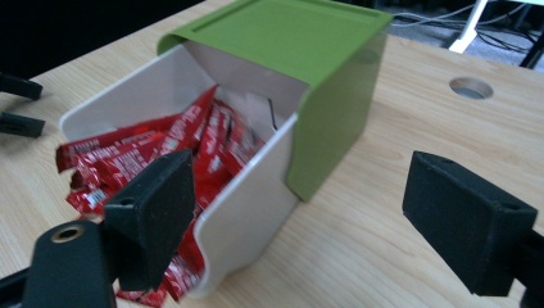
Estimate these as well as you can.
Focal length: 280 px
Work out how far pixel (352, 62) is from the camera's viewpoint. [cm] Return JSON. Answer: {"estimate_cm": 19.1}
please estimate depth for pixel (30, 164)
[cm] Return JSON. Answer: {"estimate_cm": 31.4}
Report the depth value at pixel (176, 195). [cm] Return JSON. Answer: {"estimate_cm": 8.1}
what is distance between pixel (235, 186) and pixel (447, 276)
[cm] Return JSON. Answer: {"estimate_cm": 18.3}
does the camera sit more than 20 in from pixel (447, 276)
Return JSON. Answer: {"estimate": false}
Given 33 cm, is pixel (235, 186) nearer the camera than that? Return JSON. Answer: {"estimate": true}
